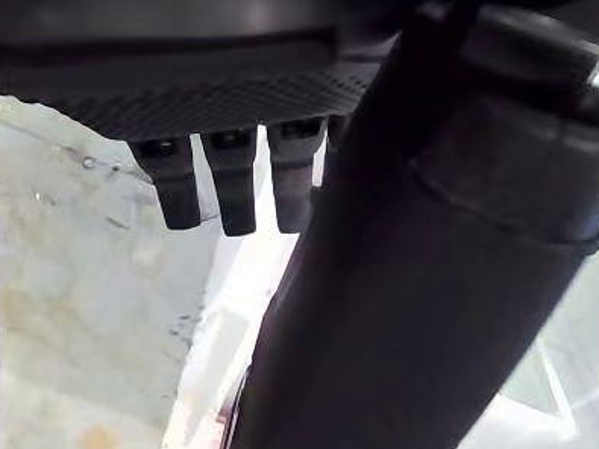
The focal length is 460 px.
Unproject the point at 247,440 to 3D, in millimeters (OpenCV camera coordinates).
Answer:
(-8, 35, 71)

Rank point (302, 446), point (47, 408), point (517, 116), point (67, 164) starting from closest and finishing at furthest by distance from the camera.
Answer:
point (517, 116), point (302, 446), point (67, 164), point (47, 408)

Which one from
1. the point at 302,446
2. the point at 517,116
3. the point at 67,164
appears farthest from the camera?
the point at 67,164

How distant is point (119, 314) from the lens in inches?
11.69

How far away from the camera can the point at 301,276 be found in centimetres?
6.0

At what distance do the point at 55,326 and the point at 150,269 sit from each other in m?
0.105

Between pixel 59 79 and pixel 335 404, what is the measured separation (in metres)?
0.055

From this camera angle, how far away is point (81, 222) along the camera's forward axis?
275mm

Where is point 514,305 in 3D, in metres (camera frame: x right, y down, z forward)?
(0.024, 0.009, 0.052)

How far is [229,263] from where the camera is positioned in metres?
0.285

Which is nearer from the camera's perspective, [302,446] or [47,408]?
[302,446]

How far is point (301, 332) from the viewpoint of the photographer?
0.197 ft

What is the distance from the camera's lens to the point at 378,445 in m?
0.063

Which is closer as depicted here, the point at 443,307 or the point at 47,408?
the point at 443,307

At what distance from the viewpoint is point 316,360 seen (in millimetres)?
59

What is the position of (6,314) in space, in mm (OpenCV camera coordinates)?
(-218, 67, 330)

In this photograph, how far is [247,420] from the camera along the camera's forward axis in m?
0.071

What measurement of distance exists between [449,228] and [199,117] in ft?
0.171

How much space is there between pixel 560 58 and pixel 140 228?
0.820 feet

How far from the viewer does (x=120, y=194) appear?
26.0 cm

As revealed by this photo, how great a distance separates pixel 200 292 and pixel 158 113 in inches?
8.10

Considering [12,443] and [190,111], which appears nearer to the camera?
[190,111]

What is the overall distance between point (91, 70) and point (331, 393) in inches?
2.00
